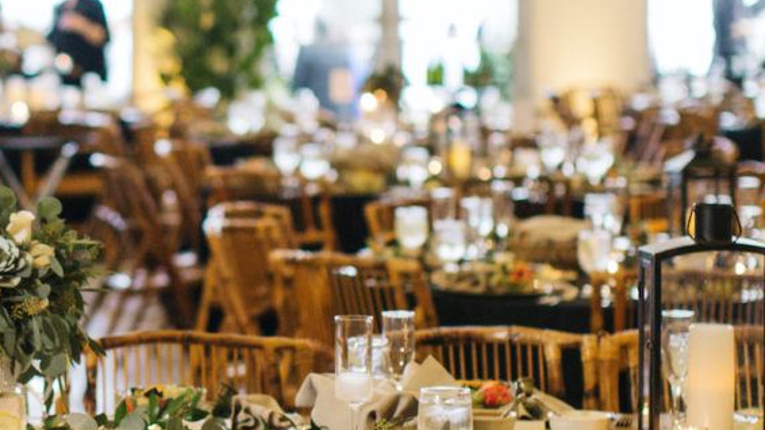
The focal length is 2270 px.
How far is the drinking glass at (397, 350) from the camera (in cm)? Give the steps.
Endpoints: (400, 309), (400, 384)
Real size ≈ 12.0 cm
Apparent size = 384 − 309 = 75 px
Distance = focal length × real size / apparent size = 2270 × 12.0 / 75 = 363.2 cm
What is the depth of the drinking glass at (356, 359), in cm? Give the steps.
Endpoints: (353, 315), (353, 403)
Real size ≈ 13.9 cm
Apparent size = 403 − 315 = 88 px
Distance = focal length × real size / apparent size = 2270 × 13.9 / 88 = 358.6 cm
